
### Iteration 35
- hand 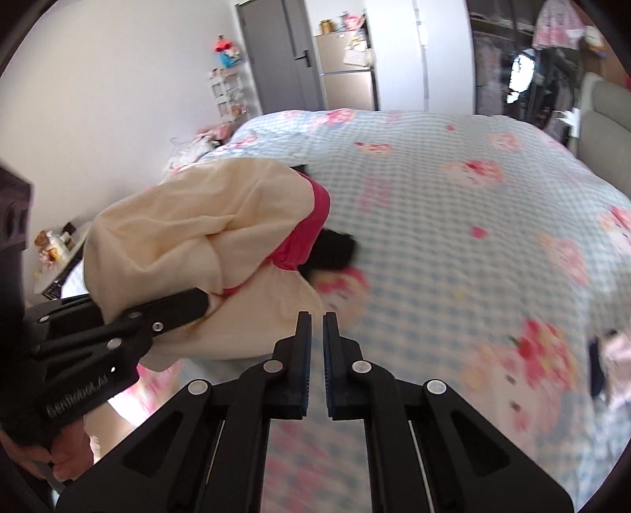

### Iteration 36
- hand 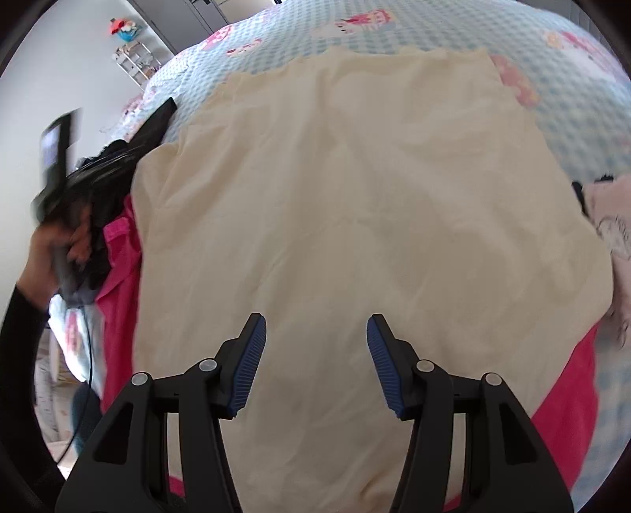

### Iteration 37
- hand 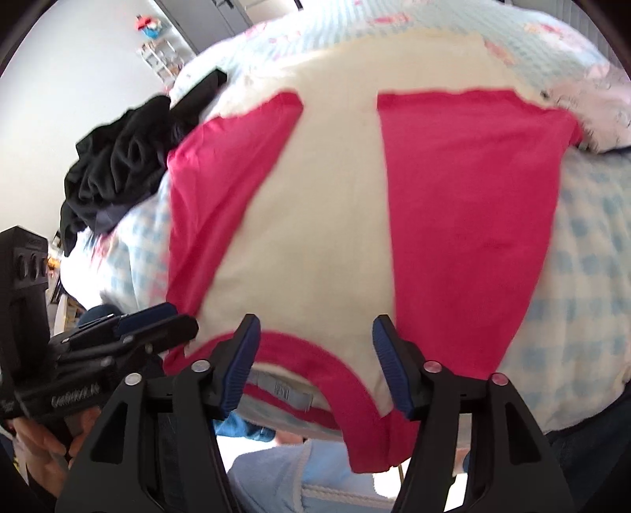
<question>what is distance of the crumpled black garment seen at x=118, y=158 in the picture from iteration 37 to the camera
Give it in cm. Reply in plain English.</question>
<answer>The camera is 31 cm from the crumpled black garment seen at x=118, y=158 in the picture from iteration 37.</answer>
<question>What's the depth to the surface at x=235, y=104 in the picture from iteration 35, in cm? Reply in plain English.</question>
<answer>I'd estimate 230 cm.</answer>
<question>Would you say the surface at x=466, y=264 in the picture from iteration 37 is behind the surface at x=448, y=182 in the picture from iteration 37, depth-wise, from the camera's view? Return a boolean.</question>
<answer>false</answer>
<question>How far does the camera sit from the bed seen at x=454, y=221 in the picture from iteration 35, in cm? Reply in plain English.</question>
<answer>That's 44 cm.</answer>
